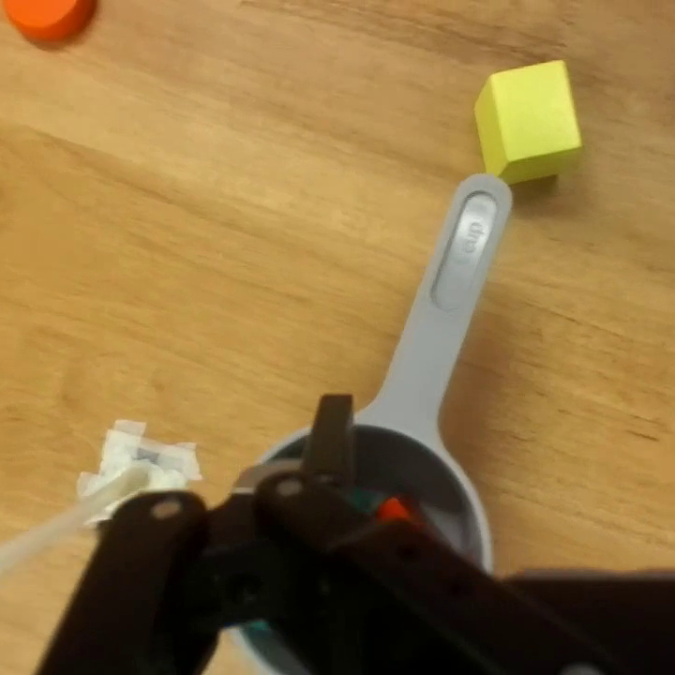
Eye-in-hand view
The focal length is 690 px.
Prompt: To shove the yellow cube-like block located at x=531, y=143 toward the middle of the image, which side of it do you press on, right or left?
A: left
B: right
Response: B: right

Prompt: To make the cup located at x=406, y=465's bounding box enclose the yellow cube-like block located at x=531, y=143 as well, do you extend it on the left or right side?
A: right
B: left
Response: A: right

